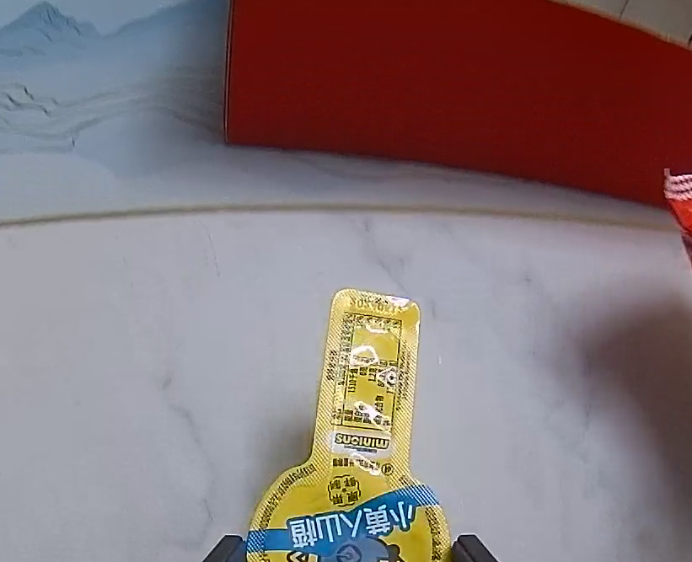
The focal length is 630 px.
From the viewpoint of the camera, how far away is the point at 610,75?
0.840 ft

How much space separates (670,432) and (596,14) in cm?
17.6

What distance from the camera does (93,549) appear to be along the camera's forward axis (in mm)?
172

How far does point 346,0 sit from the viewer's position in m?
0.234

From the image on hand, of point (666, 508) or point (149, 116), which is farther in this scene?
point (149, 116)

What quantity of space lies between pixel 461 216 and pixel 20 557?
0.230 m

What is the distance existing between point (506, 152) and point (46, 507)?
0.827ft

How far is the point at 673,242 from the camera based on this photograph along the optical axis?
313 millimetres

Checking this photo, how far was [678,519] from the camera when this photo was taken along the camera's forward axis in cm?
20.9

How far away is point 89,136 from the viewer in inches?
11.46

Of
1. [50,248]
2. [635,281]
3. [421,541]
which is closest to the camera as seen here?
[421,541]

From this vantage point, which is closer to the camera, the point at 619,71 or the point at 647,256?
the point at 619,71

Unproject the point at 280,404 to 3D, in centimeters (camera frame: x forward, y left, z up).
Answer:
(21.5, 2.3, -4.2)

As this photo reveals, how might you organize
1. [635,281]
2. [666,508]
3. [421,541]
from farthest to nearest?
[635,281] → [666,508] → [421,541]

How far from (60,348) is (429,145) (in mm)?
189

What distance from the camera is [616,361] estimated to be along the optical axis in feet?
0.829

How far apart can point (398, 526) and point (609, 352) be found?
15.2 cm

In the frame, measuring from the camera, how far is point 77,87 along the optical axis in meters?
0.317

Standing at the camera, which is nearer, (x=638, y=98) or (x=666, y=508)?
(x=666, y=508)

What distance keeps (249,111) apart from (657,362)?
0.706ft

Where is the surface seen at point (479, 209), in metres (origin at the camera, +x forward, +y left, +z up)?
(0.296, -0.063, 0.035)

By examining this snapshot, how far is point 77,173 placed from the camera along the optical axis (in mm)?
273

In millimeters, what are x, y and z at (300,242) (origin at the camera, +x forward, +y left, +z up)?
(264, 19, 16)
